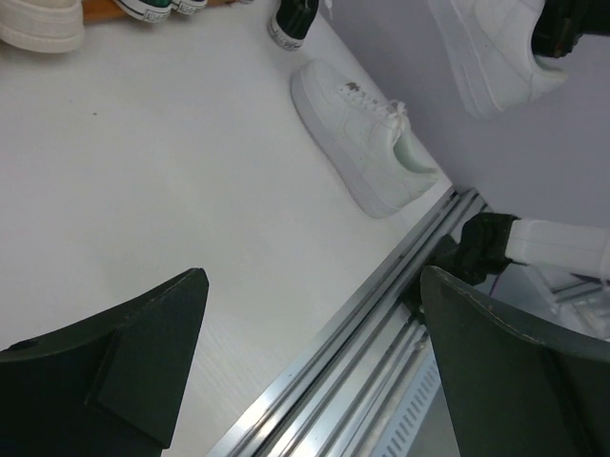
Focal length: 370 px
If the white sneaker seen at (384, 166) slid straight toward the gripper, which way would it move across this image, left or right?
left
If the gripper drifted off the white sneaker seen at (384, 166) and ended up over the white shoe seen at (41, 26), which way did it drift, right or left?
left
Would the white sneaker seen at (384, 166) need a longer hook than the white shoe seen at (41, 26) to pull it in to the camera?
yes
